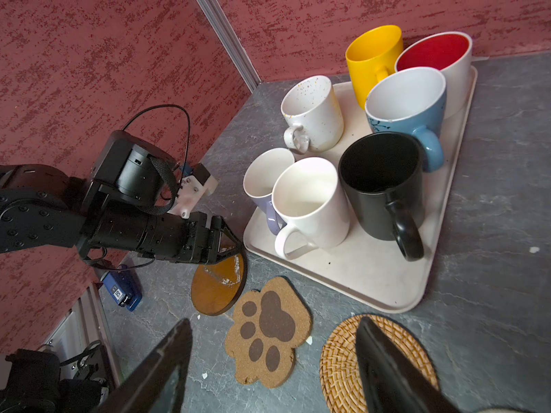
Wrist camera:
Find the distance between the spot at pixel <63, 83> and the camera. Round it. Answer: 47 centimetres
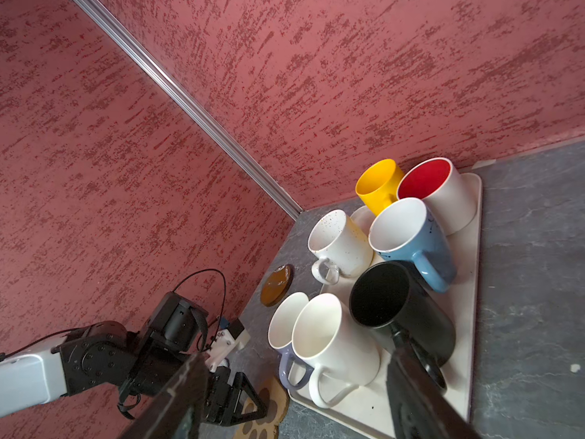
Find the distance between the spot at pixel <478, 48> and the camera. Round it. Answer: 35 centimetres
